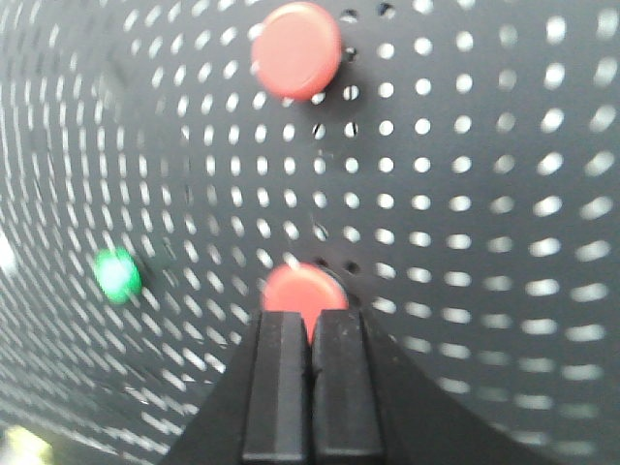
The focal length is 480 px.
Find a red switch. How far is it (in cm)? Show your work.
Location: (297, 48)
Edges: (261, 34), (338, 69)
Apparent size = √((338 - 261)² + (69 - 34)²) = 85 px
Physical size ≈ 3.4 cm
Depth = focal length × physical size / apparent size = 480 × 3.4 / 85 = 19.2 cm
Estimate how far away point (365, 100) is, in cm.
20.4
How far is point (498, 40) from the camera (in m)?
0.179
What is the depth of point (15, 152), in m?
0.314
